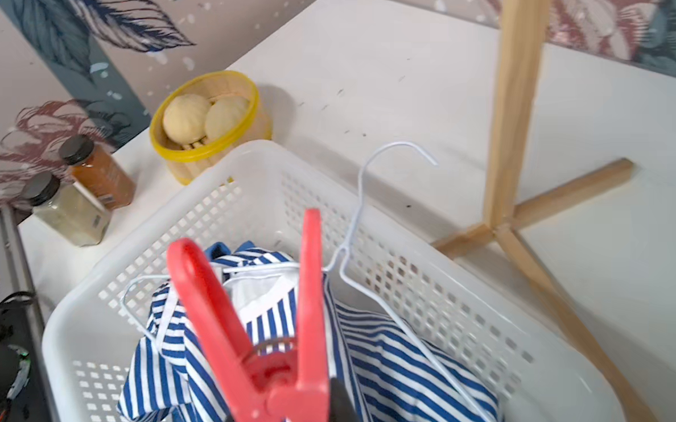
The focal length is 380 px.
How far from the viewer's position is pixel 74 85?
1.862 ft

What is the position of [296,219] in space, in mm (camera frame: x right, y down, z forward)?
(-47, 7, 411)

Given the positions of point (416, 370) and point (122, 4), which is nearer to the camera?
point (416, 370)

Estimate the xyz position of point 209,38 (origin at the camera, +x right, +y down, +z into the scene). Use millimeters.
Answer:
(-250, -311, 690)

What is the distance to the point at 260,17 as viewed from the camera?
2.439 ft

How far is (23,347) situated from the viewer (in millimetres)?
416

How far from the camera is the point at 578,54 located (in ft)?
1.719

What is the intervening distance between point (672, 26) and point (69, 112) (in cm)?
84.6

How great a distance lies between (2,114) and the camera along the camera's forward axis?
517 millimetres

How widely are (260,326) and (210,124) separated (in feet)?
1.042

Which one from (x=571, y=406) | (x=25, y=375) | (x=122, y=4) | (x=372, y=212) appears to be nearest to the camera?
(x=571, y=406)

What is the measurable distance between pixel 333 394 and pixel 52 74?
679 millimetres

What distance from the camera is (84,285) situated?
0.326 metres

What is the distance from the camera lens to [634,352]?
1.109 feet

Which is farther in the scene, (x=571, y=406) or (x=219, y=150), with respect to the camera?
(x=219, y=150)

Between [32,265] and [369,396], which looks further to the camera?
[32,265]

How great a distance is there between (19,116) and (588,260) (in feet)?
2.496

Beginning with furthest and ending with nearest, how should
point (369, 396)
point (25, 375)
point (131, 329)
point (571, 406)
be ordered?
point (25, 375)
point (131, 329)
point (369, 396)
point (571, 406)

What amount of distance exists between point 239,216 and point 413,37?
1.317ft

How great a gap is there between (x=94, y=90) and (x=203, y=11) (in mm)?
237

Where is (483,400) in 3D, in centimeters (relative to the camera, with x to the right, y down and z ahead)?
(9.6, 11.9, 28.9)

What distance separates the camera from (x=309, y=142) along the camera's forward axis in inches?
20.72

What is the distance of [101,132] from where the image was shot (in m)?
0.634
